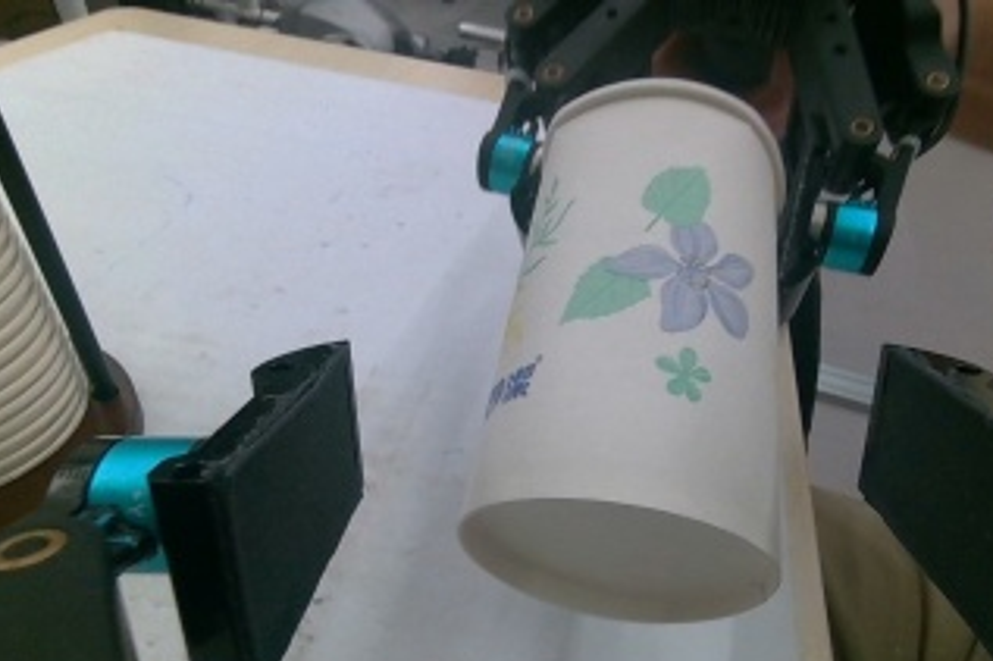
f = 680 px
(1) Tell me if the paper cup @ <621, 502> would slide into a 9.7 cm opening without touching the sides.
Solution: yes
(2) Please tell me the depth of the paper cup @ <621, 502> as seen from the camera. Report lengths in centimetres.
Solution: 9.4 cm
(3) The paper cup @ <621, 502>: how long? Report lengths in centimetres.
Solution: 9.9 cm
